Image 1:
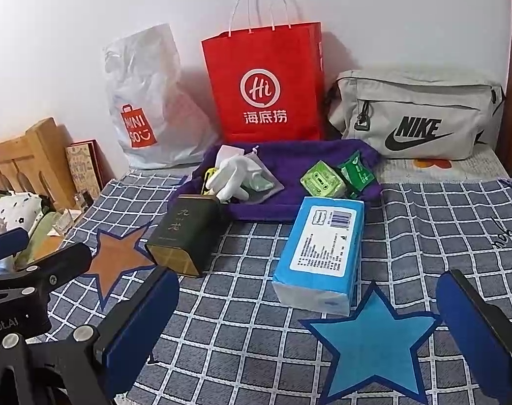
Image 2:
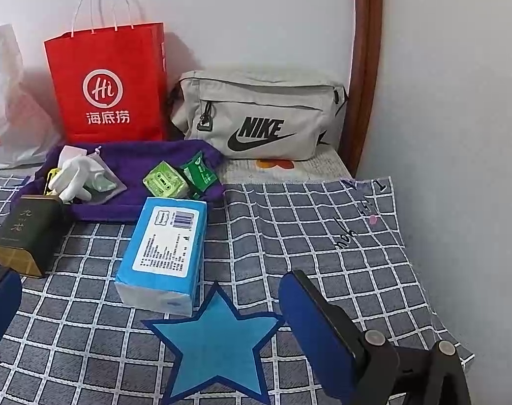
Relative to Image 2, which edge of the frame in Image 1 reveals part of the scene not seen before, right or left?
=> Left.
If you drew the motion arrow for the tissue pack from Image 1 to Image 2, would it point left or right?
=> Left.
